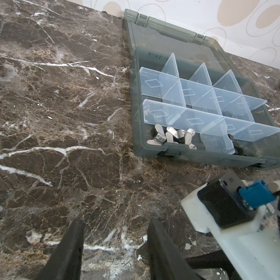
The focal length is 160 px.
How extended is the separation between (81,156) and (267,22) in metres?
0.67

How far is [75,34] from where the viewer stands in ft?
1.05

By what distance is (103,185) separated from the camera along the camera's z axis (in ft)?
0.71

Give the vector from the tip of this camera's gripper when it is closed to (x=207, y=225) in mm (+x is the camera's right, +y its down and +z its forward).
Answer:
(69, 16, 45)

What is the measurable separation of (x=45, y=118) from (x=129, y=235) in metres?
0.20

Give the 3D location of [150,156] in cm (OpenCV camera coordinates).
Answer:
(1.4, 2.4, 25.3)

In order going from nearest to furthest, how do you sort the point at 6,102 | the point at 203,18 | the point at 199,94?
the point at 6,102 < the point at 199,94 < the point at 203,18

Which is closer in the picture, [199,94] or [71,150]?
[71,150]

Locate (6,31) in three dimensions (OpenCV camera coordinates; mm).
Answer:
(-247, -188, 254)

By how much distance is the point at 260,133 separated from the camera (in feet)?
1.17

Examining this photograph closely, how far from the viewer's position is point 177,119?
0.29 meters

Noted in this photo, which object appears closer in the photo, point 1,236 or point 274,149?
point 1,236

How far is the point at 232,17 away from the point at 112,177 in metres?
0.58

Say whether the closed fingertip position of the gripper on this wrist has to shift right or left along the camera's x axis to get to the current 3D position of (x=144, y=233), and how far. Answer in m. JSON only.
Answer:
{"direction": "right", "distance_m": 0.020}

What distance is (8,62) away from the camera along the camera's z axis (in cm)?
23.1

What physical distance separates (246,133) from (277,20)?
0.43 meters

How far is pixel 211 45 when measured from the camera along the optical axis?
1.729ft

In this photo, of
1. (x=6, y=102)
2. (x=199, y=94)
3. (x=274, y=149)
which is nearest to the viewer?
(x=6, y=102)

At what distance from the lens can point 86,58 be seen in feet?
1.00

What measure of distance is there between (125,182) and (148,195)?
0.04 metres

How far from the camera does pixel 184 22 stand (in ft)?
1.64

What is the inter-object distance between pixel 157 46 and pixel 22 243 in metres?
0.46

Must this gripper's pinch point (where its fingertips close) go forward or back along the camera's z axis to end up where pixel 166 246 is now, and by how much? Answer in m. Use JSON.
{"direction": "back", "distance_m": 0.020}

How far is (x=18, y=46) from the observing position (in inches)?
9.90

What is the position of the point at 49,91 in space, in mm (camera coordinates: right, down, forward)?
(-151, -76, 242)

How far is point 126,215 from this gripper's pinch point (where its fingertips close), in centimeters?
12.9
